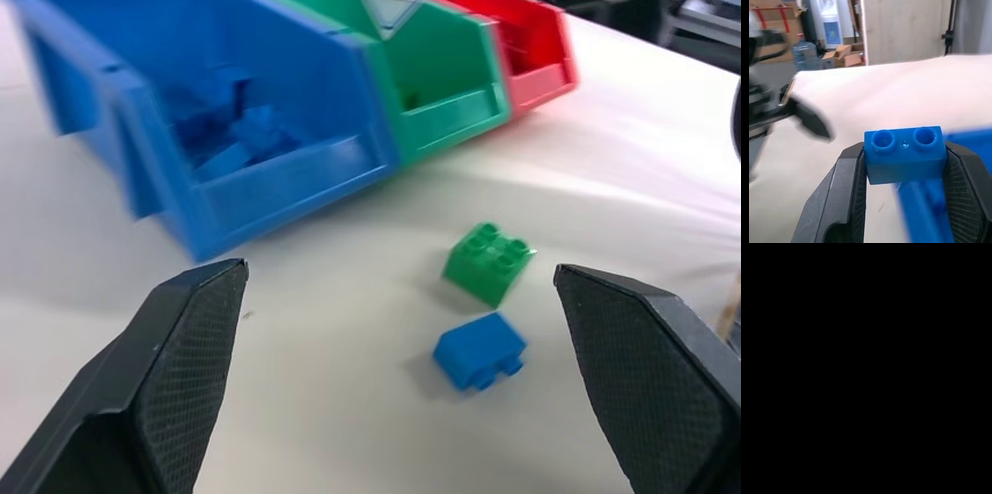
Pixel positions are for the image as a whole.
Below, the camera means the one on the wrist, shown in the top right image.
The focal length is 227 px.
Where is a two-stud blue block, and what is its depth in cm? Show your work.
Pixel: (906, 154)
Opposite edges: (903, 128), (907, 181)
Apparent span = √((907 − 903)² + (181 − 128)²) = 53 px
Real span ≈ 2.2 cm
Depth = focal length × real span ÷ apparent span = 227 × 2.2 ÷ 53 = 9.4 cm
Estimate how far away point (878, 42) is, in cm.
100.6
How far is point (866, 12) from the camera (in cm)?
92.6
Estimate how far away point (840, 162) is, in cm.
7.8
